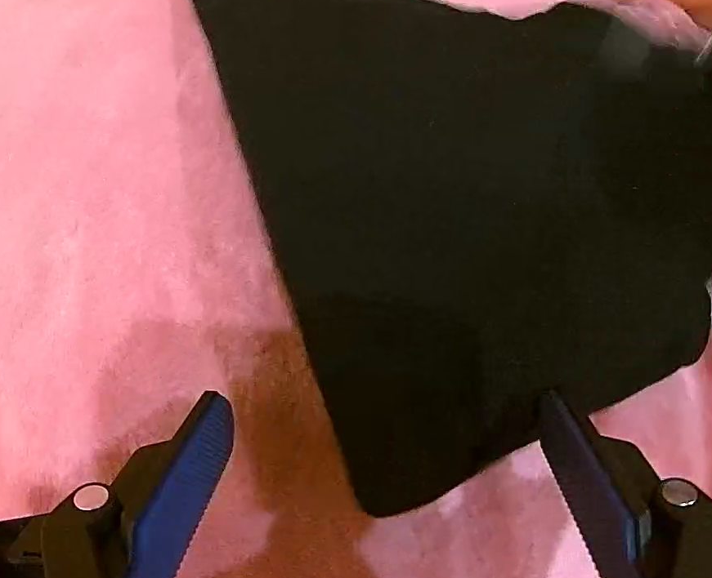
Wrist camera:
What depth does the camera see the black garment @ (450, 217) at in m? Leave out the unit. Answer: 0.180
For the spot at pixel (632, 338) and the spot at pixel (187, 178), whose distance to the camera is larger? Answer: spot at pixel (632, 338)
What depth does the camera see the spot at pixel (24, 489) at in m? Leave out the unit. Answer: 0.096
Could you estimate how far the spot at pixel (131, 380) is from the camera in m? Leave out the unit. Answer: 0.122
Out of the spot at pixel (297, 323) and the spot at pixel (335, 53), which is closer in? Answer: spot at pixel (297, 323)
